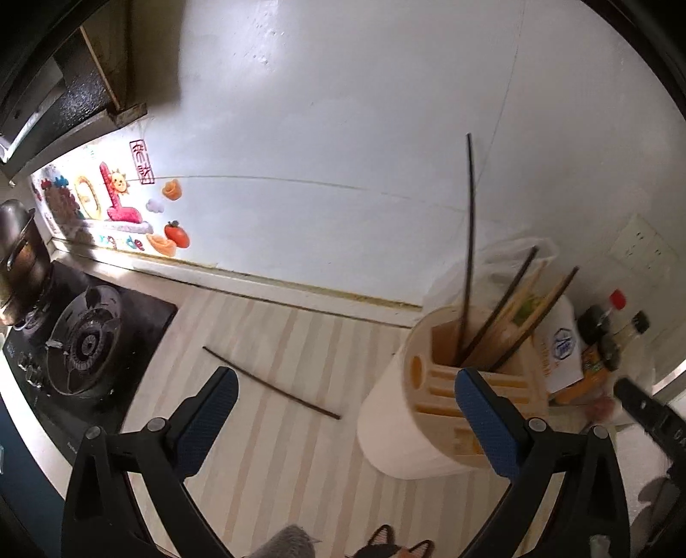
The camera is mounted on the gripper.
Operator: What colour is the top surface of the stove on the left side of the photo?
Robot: Black
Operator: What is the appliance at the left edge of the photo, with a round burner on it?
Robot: It is a gas stove.
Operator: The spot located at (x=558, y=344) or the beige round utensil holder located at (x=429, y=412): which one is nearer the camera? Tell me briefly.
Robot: The beige round utensil holder is closest.
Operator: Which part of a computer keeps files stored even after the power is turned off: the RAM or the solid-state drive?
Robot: The solid-state drive
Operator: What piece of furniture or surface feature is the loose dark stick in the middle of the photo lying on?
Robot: The striped countertop
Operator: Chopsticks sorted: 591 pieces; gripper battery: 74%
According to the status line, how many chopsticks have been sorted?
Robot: 591 pieces have been sorted.
